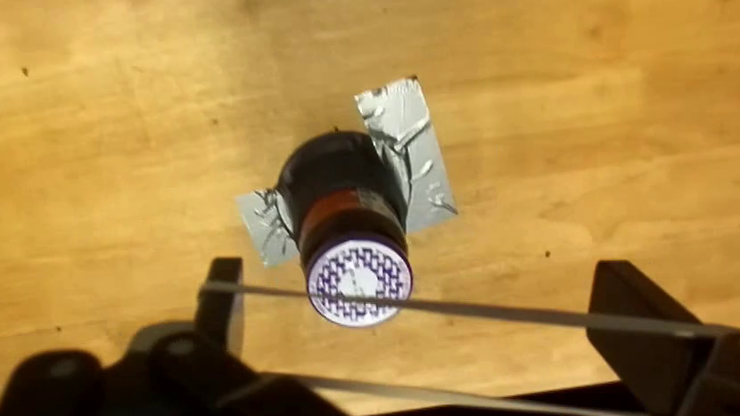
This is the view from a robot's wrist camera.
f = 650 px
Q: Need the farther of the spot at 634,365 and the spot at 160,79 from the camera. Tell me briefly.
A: The farther one is the spot at 160,79.
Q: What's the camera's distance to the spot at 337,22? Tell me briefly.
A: About 468 mm from the camera.
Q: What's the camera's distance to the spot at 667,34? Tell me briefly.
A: I'd estimate 501 mm.
